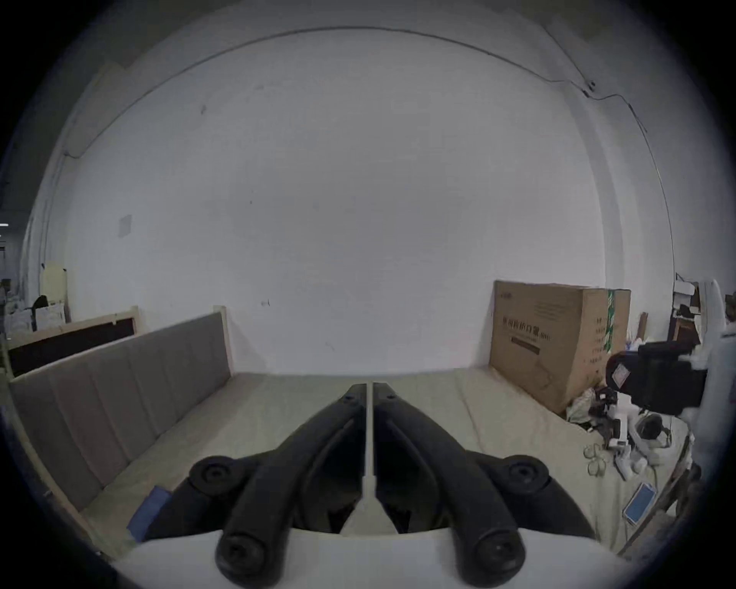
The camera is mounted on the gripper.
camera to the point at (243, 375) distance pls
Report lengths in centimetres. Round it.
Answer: The estimated depth of the point at (243, 375) from the camera is 104 cm.
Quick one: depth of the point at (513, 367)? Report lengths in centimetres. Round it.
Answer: Seen from the camera, the point at (513, 367) lies at a depth of 91 cm.
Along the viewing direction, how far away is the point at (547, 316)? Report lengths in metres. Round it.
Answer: The distance from the camera to the point at (547, 316) is 0.70 m.
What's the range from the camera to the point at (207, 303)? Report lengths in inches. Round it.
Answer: Seen from the camera, the point at (207, 303) lies at a depth of 41 in.
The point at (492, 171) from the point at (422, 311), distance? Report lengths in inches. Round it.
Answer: The Euclidean distance from the point at (492, 171) to the point at (422, 311) measures 37 in.
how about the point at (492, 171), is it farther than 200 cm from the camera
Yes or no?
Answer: No.
